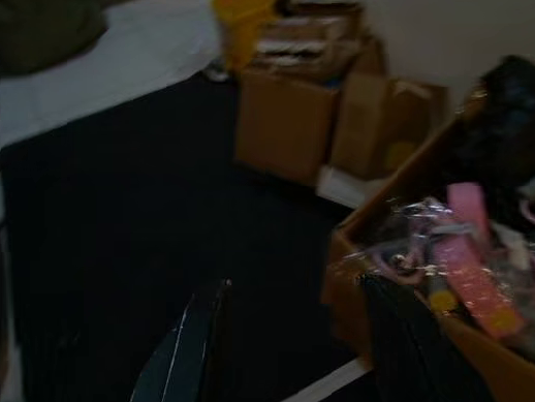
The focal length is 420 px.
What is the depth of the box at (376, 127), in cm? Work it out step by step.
True size ≈ 23.1 cm
Edges: (349, 173), (405, 80)
Size in pixels = √((405 - 349)² + (173 - 80)²) = 109 px
Distance from the camera = focal length · true size / size in pixels = 420 · 23.1 / 109 = 89.0 cm
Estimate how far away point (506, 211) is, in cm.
62.7
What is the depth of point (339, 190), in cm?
103.2
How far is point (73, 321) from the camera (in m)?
1.01
